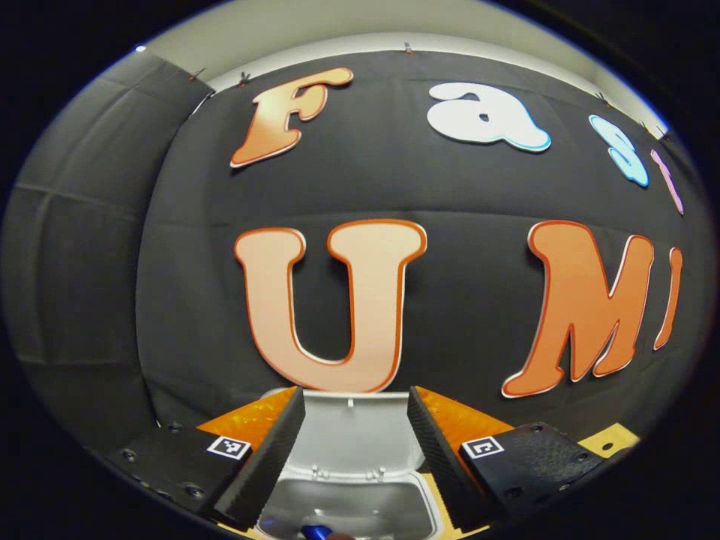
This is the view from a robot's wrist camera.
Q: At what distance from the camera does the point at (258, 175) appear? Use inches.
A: 15.8 in
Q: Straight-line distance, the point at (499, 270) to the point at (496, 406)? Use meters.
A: 0.248 m
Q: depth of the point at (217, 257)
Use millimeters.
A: 409 mm
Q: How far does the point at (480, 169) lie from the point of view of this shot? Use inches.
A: 11.4 in
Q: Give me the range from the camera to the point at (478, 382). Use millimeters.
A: 286 mm
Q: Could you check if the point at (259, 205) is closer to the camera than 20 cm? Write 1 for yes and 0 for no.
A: 0
